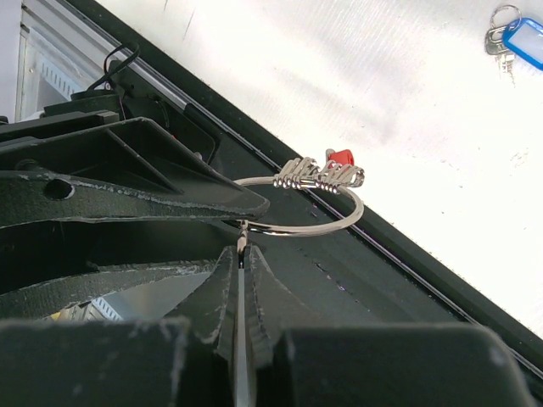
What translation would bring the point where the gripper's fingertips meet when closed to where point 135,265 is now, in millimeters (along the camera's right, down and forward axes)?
(-46, 7, 3)

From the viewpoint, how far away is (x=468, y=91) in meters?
0.314

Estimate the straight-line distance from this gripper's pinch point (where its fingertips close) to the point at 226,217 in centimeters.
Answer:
1.5

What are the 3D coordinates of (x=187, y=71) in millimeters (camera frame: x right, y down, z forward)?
(-103, -160, 437)

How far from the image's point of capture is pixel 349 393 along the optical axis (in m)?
0.030

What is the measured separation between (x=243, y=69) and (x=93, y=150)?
28.1 centimetres

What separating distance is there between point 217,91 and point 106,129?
287 mm

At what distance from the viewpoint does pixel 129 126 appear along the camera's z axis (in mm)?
167

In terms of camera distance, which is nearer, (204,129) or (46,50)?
(204,129)

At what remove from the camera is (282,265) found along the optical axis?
1.517ft

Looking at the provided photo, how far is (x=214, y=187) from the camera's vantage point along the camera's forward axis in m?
0.160

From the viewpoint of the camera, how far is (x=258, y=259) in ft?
0.400

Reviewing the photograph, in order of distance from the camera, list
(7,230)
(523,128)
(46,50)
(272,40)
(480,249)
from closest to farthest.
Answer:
1. (7,230)
2. (523,128)
3. (480,249)
4. (272,40)
5. (46,50)

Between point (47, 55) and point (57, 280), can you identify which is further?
point (47, 55)

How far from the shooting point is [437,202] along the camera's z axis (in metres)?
0.353

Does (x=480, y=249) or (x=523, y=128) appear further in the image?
(x=480, y=249)

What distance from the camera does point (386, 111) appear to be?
34.8 cm

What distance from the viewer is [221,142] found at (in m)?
0.449

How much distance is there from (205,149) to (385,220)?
22.9 centimetres

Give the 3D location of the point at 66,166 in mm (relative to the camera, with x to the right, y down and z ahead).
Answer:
(-84, -15, 144)

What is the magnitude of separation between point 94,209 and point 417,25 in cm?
30.3

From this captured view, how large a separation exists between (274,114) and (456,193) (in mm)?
195

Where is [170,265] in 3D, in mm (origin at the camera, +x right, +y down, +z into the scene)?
(-43, 27, 154)

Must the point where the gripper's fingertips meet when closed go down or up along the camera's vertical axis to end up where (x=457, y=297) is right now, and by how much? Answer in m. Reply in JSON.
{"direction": "down", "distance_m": 0.075}

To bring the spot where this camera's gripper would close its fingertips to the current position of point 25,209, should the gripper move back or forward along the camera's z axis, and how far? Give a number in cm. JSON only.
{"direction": "back", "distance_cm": 2.9}

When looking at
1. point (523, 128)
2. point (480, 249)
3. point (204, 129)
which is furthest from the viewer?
point (204, 129)

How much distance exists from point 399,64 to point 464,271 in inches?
8.01
